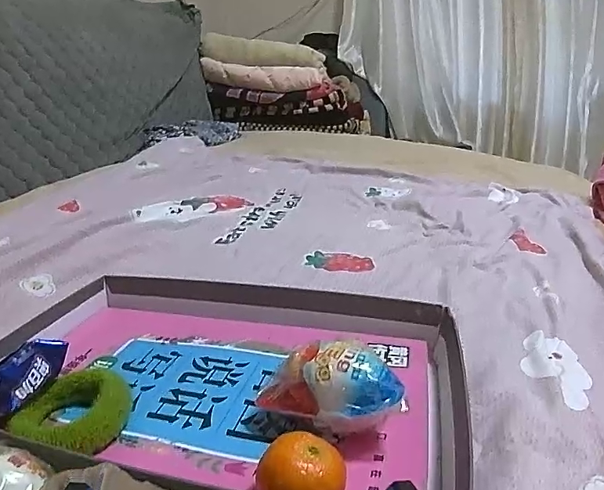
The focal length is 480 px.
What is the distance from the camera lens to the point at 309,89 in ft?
6.352

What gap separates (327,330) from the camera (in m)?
0.372

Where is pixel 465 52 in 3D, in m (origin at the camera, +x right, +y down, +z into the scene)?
(0.933, -1.134, 2.491)

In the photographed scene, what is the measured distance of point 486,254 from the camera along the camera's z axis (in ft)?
1.860

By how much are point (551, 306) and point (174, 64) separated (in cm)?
158.4

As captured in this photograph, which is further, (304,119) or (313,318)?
(304,119)

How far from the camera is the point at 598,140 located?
244.2 centimetres

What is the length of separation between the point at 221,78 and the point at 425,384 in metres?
1.863

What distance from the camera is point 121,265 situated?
497 mm

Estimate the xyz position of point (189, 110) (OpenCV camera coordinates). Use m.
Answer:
(-0.409, -0.528, 1.763)

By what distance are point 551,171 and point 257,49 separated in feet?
3.995

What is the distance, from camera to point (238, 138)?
1.637 metres

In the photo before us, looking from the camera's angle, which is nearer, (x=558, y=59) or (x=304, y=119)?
(x=304, y=119)

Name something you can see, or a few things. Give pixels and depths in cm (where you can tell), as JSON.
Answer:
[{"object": "shallow grey box", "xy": [454, 411]}, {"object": "green fuzzy ring", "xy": [77, 412]}, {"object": "wrapped egg toy", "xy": [339, 391], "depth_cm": 22.7}, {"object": "orange", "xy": [300, 467], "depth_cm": 17.8}, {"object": "blue snack packet", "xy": [14, 377], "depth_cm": 22.7}]

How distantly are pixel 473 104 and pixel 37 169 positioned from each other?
7.615 feet

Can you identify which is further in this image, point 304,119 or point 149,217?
point 304,119

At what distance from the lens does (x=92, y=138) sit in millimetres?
1209

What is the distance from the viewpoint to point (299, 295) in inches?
15.08
